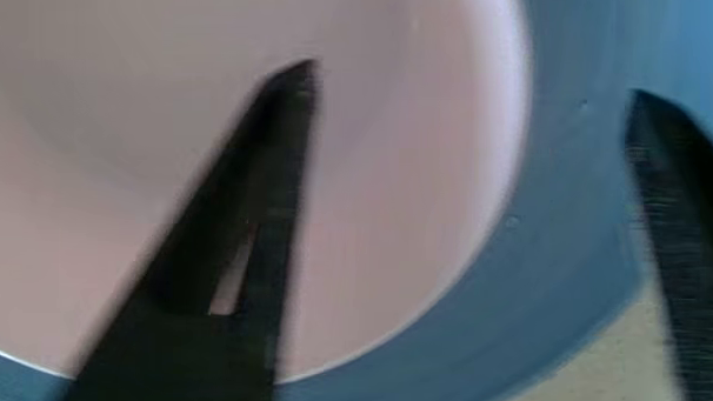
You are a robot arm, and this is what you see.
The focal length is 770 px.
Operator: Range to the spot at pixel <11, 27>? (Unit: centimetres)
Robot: Maybe 18.0 centimetres.
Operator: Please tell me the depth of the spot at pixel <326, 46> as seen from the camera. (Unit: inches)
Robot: Its depth is about 7.3 inches.
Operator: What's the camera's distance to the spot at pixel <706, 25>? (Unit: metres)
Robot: Estimated at 0.165 metres.
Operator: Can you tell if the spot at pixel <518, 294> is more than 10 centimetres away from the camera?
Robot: Yes.
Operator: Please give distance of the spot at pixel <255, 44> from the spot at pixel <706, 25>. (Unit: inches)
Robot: About 4.2 inches.
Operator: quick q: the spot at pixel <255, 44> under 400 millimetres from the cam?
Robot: Yes.
